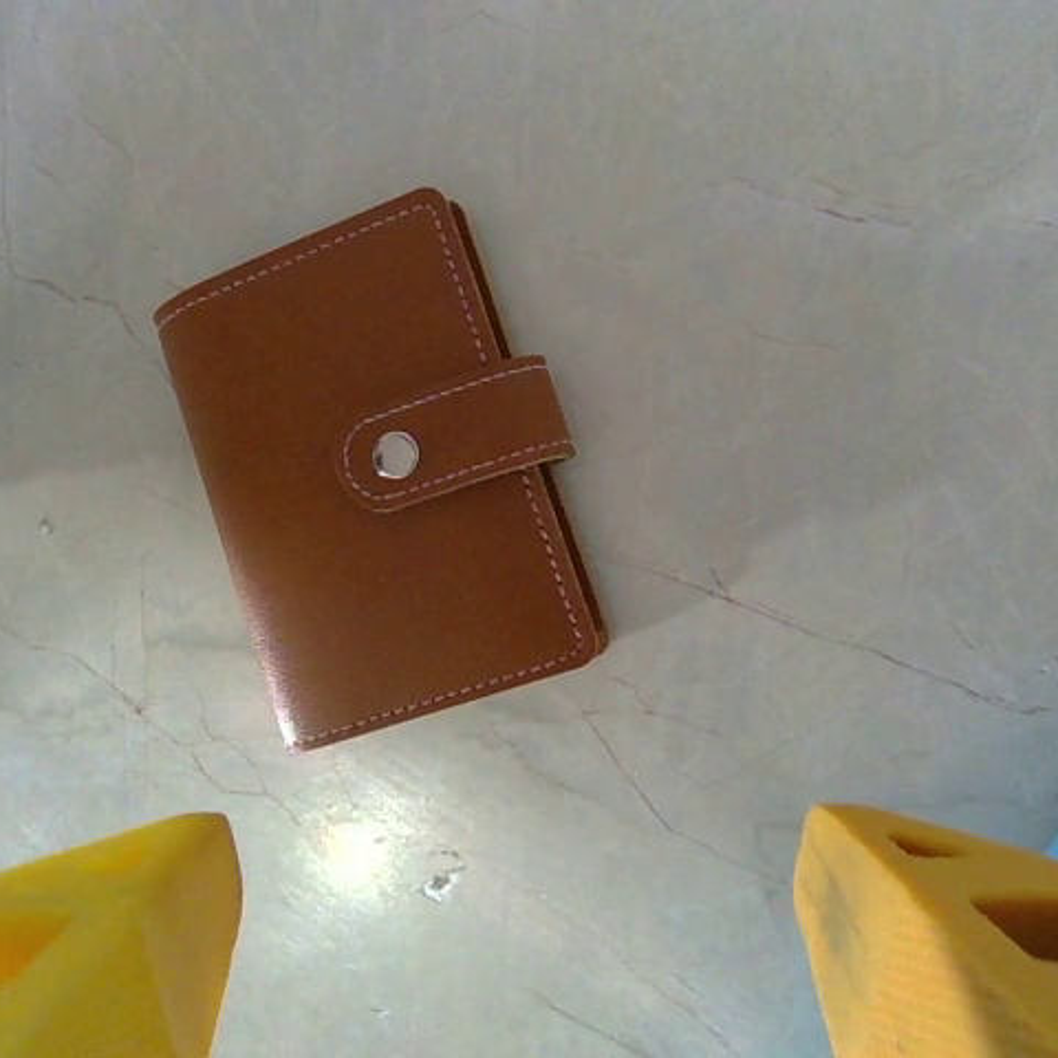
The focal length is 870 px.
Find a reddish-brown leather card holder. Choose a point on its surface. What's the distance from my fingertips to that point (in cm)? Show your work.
Where the fingertips would meet: pixel (515, 858), depth ≈ 9.3 cm
Reddish-brown leather card holder: pixel (375, 446), depth ≈ 17.8 cm
Ahead = object depth - fingertip depth = 17.8 - 9.3 = 8.5 cm
Right of the fingertips ≈ -2.7 cm
Down from the fingertips ≈ -5.3 cm
Total distance = √(ahead² + right² + down²) = √(8.5² + (-2.7)² + (-5.3)²) = 10.4 cm
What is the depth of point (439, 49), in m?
0.194
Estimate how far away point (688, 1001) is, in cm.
18.4
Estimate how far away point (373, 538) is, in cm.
18.2
